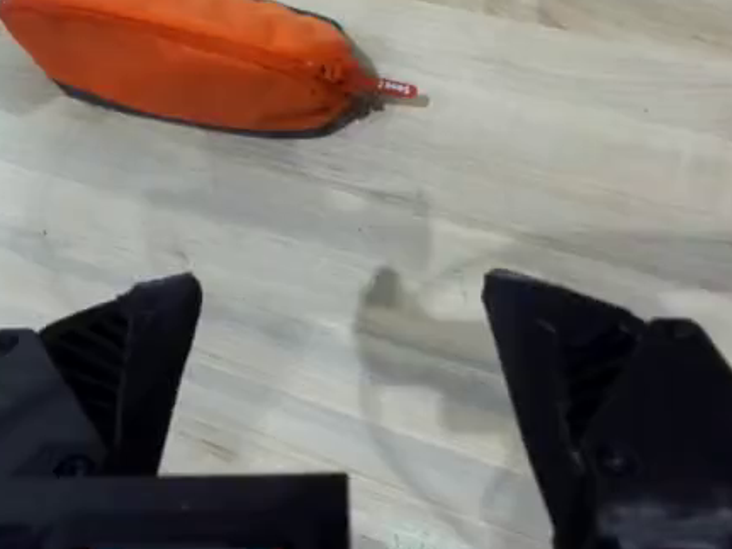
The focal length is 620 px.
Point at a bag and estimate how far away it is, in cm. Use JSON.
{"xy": [187, 53], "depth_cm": 35.4}
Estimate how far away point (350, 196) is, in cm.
42.4
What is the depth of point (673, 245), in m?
0.382
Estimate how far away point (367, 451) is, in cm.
42.1
